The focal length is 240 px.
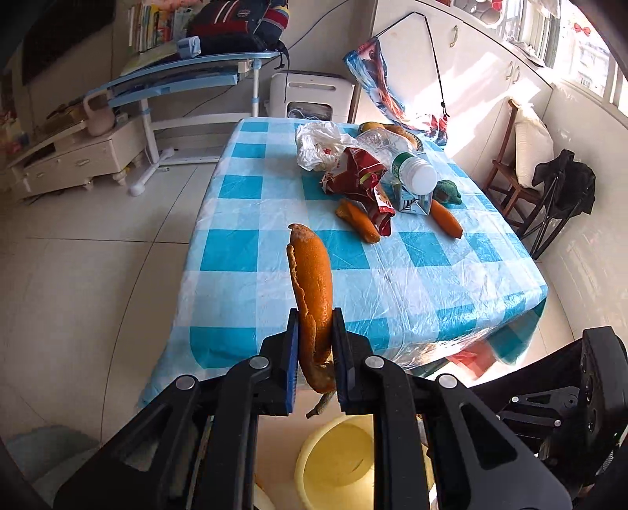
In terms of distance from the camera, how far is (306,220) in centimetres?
27.3

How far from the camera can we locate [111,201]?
0.88 meters

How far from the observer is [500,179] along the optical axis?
1.11 meters

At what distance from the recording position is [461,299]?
0.22m

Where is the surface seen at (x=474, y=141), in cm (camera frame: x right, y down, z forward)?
(89.1, -62.2, 100.4)

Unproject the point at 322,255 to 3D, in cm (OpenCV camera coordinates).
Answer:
(0.6, 0.0, 13.6)

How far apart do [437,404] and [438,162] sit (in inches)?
20.36

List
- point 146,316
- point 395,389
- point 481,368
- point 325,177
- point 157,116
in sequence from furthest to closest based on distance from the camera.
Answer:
point 157,116 → point 146,316 → point 481,368 → point 325,177 → point 395,389

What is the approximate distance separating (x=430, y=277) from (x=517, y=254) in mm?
207

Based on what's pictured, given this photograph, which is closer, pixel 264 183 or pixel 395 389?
pixel 395 389

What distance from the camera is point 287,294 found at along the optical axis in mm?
206

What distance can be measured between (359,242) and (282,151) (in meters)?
0.23

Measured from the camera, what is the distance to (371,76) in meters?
0.76

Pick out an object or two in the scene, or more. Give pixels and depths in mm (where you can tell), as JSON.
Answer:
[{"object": "blue-checked table", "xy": [392, 275], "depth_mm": 234}, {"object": "clear plastic bottle", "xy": [408, 169]}, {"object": "yellow bin", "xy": [337, 459], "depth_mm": 399}, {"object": "red wrapper", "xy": [360, 177], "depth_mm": 247}, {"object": "white plastic bag", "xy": [317, 145], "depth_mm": 327}, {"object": "blue desk", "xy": [188, 82], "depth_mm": 590}]

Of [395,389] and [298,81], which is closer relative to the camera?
[395,389]

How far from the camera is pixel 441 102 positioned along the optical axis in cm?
84.5

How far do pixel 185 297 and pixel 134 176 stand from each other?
1277 mm

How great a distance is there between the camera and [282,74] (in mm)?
781
